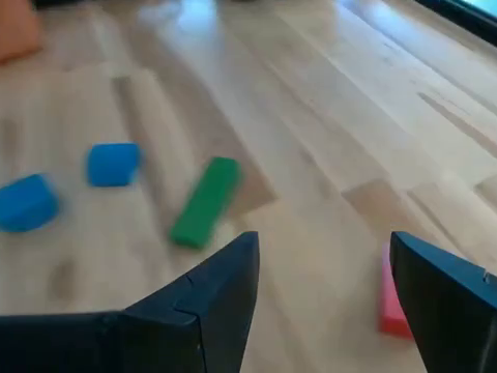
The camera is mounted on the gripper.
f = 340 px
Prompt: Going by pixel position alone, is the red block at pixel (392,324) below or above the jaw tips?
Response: below

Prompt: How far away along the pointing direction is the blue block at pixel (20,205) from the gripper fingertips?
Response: 11.3 centimetres

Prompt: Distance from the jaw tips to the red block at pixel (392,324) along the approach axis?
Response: 5.0 centimetres

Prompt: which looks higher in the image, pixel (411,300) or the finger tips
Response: the finger tips

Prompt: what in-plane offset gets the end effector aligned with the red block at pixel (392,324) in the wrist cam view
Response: right 4.2 centimetres / down 8.0 centimetres

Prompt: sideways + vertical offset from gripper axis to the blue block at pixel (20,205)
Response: left 20.0 centimetres / down 3.6 centimetres

